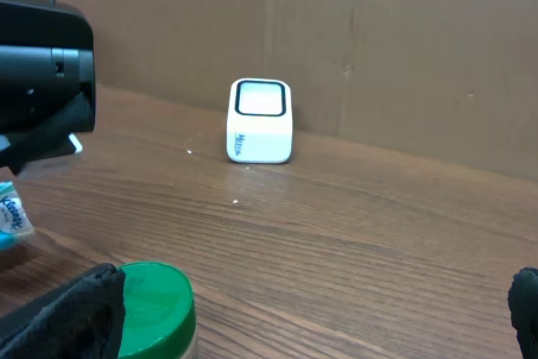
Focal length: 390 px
What is the projected distance from the fingertips to the green packet along the approach direction?
Options: 16.5 centimeters | 34.4 centimeters
16.5 centimeters

What's the lateral misalignment of the green packet relative to the jaws?
Options: left: 25.0 centimeters | right: 25.0 centimeters
left: 25.0 centimeters

